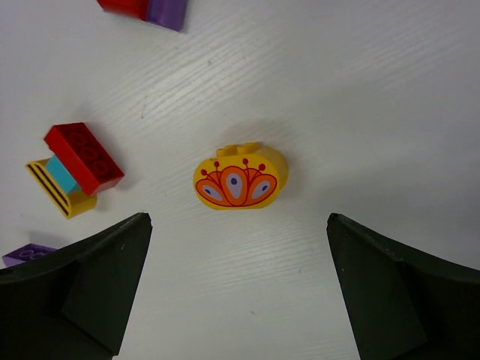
Would moving the purple brick @ <166, 13> leftward in the camera view bring it horizontally closer to the small teal brick @ <54, 166>? Format: JSON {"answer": "yes"}
Counting items across the picture from one side, which side, right or left, should you count from for the small teal brick @ <54, 166> to be counted before the purple brick @ <166, 13>? Format: JSON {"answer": "left"}
In standard image coordinates, where y grows downward, which of the small teal brick @ <54, 166> or the purple brick @ <166, 13> has the larger y value? Format: JSON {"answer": "the small teal brick"}
